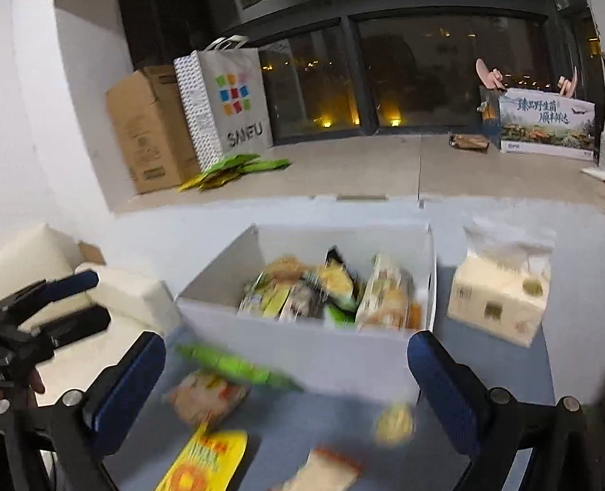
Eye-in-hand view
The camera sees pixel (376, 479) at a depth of 0.205 m.
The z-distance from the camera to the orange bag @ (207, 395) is 0.309 m.
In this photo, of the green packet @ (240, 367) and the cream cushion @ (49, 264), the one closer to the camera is the green packet.
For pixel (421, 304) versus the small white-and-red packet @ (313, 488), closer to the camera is the small white-and-red packet @ (313, 488).
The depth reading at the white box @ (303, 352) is 0.271 m.
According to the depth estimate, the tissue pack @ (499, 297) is 0.287 m from the camera.
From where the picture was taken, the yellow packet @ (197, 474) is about 0.212 m away.
